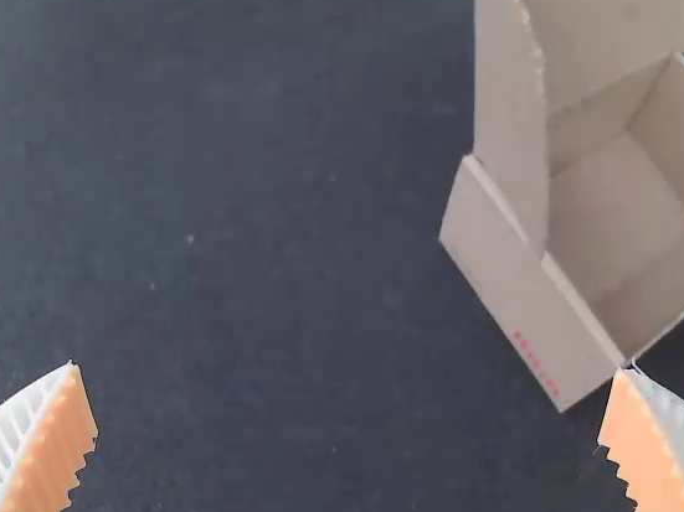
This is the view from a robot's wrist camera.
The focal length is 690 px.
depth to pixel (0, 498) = 86 mm
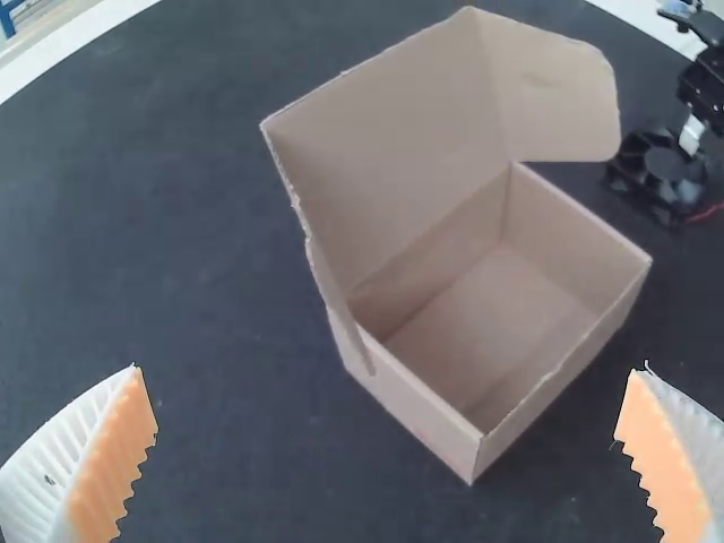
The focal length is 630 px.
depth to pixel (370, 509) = 390 mm
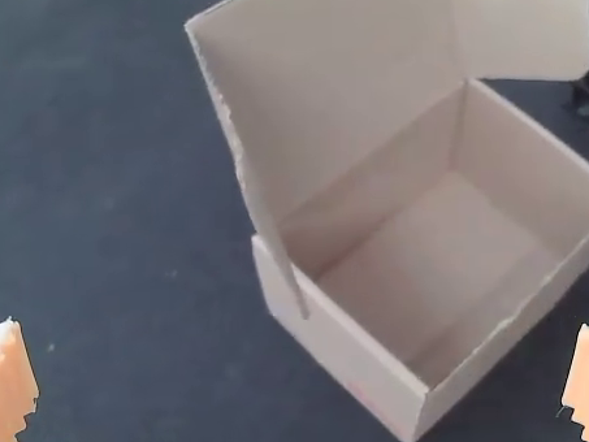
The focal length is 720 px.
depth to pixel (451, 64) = 414 mm
